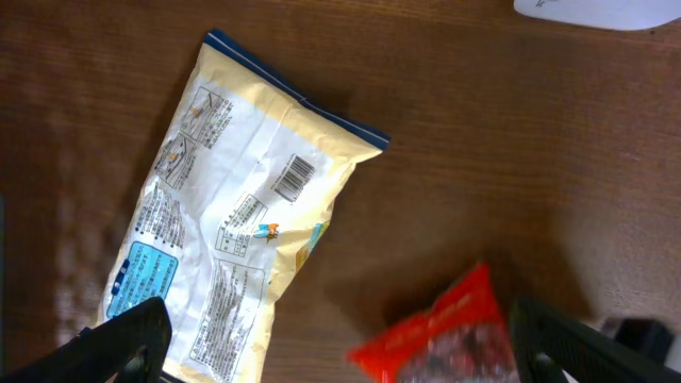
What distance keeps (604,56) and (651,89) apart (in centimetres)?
3.8

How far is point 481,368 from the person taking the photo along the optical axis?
0.766 ft

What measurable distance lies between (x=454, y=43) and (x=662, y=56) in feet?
0.43

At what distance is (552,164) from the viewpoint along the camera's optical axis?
234 mm

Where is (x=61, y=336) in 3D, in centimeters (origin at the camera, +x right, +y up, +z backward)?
(-22.8, -11.7, -27.8)

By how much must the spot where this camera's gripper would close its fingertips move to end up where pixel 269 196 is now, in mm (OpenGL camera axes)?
(-42, 31, -113)

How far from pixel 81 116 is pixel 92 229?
8.4 cm

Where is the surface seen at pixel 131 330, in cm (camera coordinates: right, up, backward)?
(-4.8, -3.2, -7.8)

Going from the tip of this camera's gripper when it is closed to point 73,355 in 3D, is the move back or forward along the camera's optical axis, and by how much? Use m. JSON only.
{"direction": "back", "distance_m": 0.032}

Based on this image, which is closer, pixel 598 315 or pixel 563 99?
pixel 563 99

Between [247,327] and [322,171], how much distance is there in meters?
0.11

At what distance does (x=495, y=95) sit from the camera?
22.8cm

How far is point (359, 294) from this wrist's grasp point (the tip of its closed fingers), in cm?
16.9

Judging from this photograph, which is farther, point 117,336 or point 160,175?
point 160,175

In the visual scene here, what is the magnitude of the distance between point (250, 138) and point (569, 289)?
0.25 meters

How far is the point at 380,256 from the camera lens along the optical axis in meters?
0.25

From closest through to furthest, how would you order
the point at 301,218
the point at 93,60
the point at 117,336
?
the point at 117,336, the point at 301,218, the point at 93,60

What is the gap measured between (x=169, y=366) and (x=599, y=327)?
1.011 ft

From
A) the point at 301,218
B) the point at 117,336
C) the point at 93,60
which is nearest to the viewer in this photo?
the point at 117,336

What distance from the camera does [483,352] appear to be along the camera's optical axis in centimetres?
23.2

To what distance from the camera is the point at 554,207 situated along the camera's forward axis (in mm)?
239

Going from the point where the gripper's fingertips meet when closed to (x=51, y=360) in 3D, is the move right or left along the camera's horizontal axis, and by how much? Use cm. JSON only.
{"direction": "left", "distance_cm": 5.2}

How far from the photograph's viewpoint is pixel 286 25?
0.23 m

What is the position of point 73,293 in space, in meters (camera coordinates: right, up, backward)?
(-0.212, -0.080, -0.270)

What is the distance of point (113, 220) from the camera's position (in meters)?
0.26

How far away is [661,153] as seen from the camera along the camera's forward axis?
229 millimetres

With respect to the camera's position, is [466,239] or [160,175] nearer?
[160,175]
